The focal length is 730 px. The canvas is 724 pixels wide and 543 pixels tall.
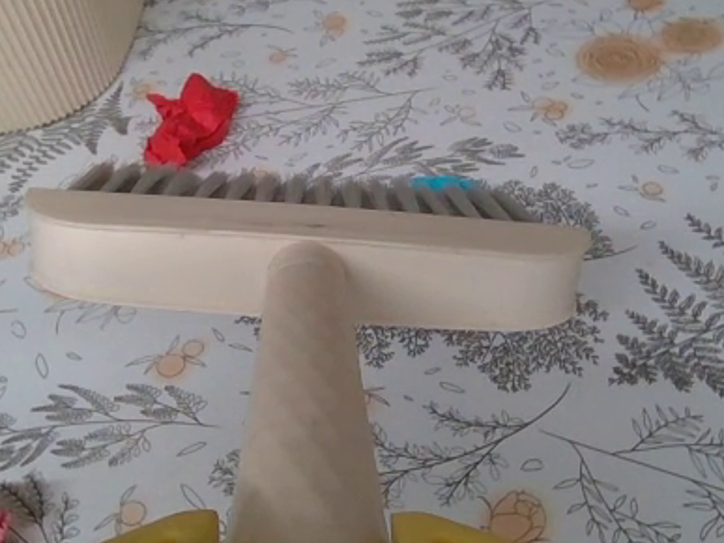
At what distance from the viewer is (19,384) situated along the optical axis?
0.285m

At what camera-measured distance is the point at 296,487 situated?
0.303ft

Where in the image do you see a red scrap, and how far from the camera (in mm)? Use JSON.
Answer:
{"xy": [191, 117], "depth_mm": 356}

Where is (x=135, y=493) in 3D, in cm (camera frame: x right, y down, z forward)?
(-8.1, 7.9, 25.3)

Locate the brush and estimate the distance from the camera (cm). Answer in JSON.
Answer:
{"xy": [307, 261], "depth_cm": 17.4}

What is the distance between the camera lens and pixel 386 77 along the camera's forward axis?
39.0 cm

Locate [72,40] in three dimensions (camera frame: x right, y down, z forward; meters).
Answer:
(-0.151, -0.121, 0.368)

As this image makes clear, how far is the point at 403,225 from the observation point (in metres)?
0.198

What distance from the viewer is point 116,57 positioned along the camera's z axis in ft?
1.329

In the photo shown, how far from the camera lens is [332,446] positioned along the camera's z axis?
10.1 cm

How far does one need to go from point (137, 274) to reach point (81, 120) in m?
0.240

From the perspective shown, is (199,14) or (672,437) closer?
(672,437)

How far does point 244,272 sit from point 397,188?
0.245 feet

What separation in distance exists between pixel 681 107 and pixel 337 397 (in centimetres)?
30.2

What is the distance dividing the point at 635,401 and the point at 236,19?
0.317m

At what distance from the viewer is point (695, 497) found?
0.790ft

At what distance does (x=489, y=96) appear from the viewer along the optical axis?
37.4 cm

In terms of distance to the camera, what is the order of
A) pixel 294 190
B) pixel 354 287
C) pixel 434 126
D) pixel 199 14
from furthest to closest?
pixel 199 14
pixel 434 126
pixel 294 190
pixel 354 287

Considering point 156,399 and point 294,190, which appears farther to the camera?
point 156,399
